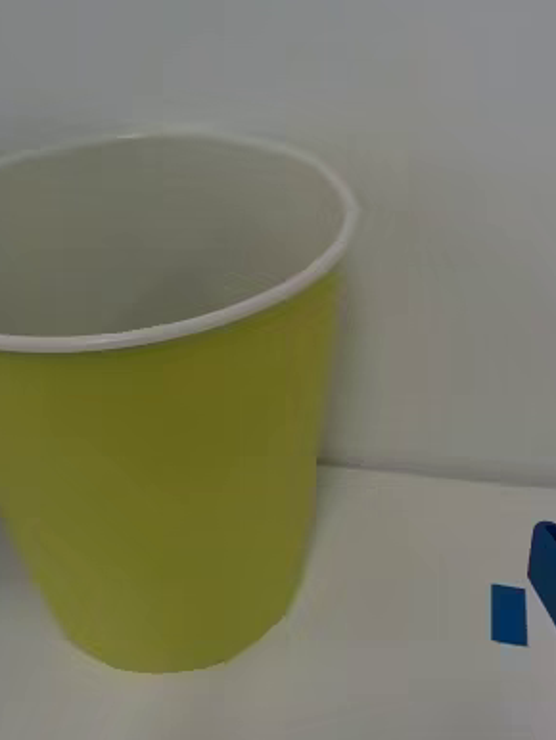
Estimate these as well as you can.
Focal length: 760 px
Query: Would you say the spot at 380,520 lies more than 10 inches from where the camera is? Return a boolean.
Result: True
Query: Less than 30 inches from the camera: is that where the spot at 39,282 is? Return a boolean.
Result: True
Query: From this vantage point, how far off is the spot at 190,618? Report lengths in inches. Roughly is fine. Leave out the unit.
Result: 15
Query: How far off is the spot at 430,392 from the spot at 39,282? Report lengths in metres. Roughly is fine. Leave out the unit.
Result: 0.24
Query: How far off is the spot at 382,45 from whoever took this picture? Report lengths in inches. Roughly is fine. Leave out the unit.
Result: 14
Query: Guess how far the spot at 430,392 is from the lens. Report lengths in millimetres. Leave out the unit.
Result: 476
